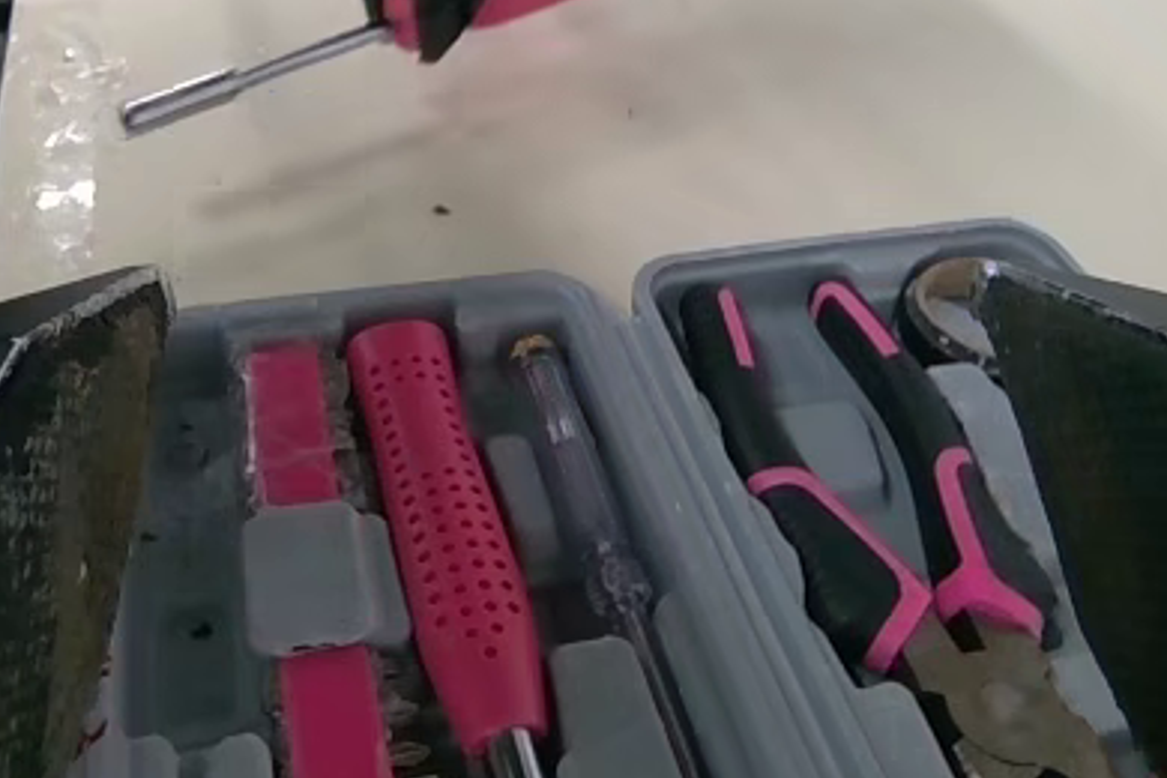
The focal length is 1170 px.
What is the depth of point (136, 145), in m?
0.35
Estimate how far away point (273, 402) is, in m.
0.25
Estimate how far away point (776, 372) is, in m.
0.27
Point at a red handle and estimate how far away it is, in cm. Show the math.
Position in the image: (465, 584)
Edge pixels: (395, 549), (499, 519)
Apparent size = sqrt((499 - 395)^2 + (549 - 519)^2) = 108 px
Real size: about 2.1 cm
Depth = focal length * real size / apparent size = 1170 * 2.1 / 108 = 22.8 cm
